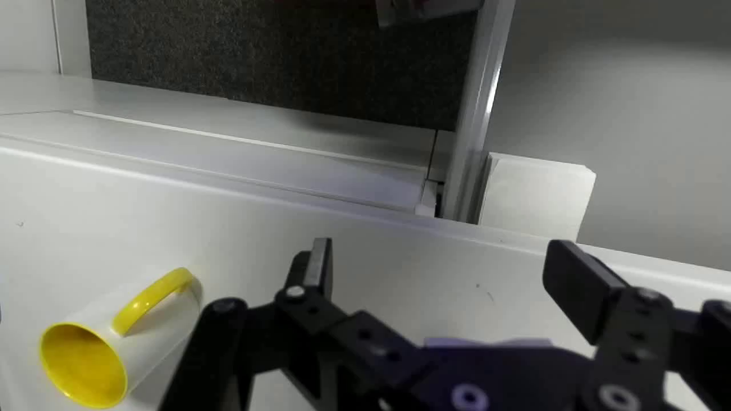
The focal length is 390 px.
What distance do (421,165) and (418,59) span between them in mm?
663

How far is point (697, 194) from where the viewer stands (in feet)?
1.406

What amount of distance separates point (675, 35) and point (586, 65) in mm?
83

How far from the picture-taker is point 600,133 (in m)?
0.433

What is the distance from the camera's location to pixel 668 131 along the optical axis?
16.43 inches

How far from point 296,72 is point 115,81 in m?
0.669

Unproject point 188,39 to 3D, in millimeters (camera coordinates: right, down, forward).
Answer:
(-550, -531, 1255)

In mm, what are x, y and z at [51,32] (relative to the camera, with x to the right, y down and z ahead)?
(-965, -541, 1224)

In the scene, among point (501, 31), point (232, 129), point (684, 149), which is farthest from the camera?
point (232, 129)

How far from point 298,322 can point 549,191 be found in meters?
0.401

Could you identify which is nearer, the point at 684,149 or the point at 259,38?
the point at 684,149

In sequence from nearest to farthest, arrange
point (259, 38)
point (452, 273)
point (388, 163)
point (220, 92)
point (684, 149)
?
point (452, 273) → point (684, 149) → point (388, 163) → point (259, 38) → point (220, 92)

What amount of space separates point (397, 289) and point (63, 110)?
649 millimetres

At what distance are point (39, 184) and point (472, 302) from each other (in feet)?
1.409

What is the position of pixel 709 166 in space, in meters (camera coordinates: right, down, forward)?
(0.374, -0.041, 0.419)

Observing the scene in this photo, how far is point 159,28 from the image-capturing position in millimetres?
1266

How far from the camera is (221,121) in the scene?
0.746 m

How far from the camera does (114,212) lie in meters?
0.379

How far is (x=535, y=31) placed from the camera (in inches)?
16.37

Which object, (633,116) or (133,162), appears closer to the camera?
(133,162)

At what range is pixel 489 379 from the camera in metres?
0.079

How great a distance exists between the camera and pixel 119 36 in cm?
130.4

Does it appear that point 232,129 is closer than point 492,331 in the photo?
No
